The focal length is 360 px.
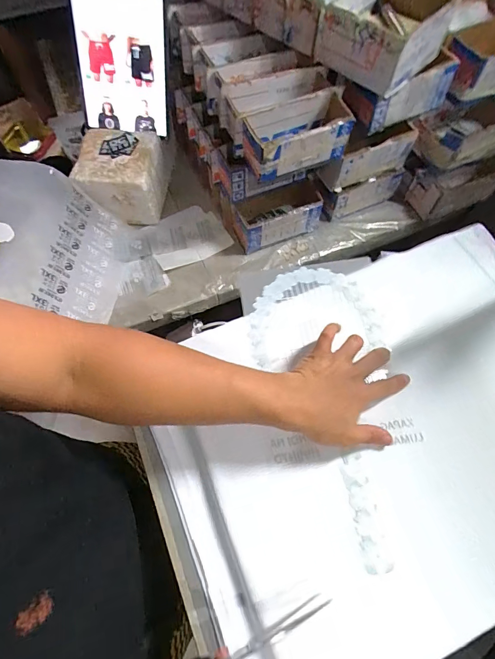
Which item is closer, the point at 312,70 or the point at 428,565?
the point at 428,565

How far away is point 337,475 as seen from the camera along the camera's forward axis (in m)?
0.40

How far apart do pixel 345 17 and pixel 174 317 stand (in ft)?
1.69

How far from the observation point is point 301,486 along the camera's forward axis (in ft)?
1.30

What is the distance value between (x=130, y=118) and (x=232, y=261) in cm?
34.1

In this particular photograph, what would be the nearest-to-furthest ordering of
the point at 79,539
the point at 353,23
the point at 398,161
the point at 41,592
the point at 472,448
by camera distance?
1. the point at 41,592
2. the point at 79,539
3. the point at 472,448
4. the point at 353,23
5. the point at 398,161

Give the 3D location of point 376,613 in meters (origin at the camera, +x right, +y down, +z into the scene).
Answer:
(0.124, 0.276, 0.347)

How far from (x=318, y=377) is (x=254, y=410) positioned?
85 mm

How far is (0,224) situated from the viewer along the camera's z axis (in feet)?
1.69

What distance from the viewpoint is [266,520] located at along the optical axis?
38.5 cm

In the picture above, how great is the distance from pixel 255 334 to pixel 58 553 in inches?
12.05

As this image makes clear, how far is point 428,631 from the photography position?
341 mm

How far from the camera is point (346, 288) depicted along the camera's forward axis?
506 millimetres

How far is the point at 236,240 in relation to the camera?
0.70 m

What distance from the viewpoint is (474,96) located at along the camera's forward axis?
2.062ft

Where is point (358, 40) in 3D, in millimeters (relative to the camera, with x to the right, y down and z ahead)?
(156, -406, 503)

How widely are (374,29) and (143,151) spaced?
0.41 m

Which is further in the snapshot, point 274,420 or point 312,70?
point 312,70

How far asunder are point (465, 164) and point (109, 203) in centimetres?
66.8

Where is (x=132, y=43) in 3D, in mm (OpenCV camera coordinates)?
(-198, -496, 621)

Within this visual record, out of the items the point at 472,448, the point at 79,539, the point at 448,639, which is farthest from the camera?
the point at 472,448

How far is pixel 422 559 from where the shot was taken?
1.202ft

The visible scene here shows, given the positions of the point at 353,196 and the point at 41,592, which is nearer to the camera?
the point at 41,592
